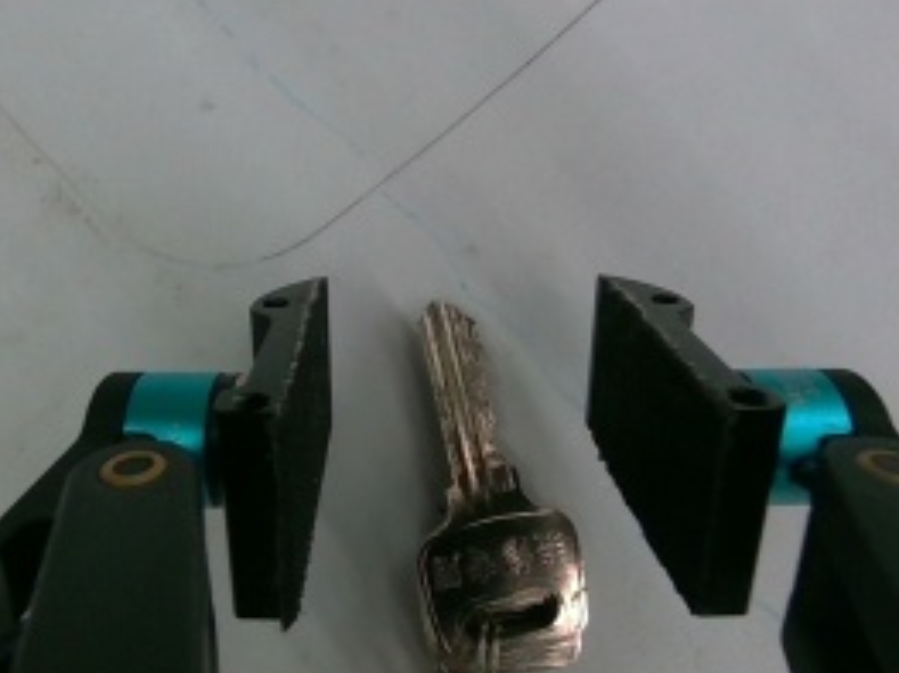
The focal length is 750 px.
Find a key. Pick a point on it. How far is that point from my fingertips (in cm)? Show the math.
Where the fingertips would meet: pixel (444, 353), depth ~ 11.2 cm
Key: pixel (500, 561), depth ~ 10.6 cm
Forward = object depth - fingertip depth = 10.6 - 11.2 = -0.6 cm
Right of the fingertips ~ 0.8 cm
Down from the fingertips ~ 2.9 cm
Straight-line distance = sqrt(forward**2 + right**2 + down**2) = sqrt((-0.6)**2 + 0.8**2 + 2.9**2) = 3.1 cm
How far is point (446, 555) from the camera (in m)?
0.106
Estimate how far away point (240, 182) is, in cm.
12.2
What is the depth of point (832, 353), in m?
0.118
